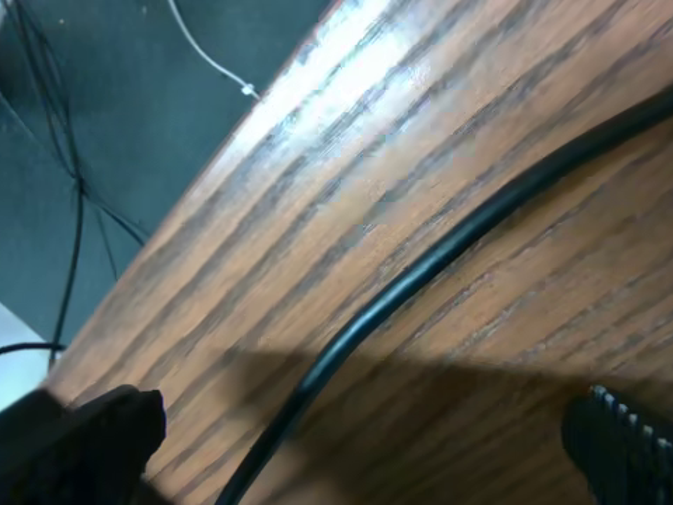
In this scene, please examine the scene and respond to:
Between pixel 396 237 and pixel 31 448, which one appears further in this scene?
pixel 396 237

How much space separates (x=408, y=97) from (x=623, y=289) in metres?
0.056

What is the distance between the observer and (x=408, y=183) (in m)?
0.091

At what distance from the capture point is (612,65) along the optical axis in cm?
7.5

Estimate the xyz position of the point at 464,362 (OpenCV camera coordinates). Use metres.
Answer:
(0.028, 0.024, 0.099)

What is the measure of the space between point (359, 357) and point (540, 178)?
0.181 feet

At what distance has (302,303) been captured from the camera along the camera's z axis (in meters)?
0.105

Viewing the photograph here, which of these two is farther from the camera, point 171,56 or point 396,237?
point 171,56

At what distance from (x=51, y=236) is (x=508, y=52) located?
99.3 centimetres

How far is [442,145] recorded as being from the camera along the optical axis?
87mm

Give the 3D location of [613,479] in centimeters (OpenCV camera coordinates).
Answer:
(4.8, 4.0, 7.6)

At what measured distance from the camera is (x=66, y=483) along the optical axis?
0.068 metres

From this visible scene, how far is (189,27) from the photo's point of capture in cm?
69.3

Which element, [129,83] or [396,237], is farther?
[129,83]

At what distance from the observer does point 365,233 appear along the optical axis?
0.096 meters

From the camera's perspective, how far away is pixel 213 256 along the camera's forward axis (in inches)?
4.25

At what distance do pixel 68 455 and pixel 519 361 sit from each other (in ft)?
0.273

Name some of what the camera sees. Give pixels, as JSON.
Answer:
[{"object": "black strand", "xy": [477, 230]}]
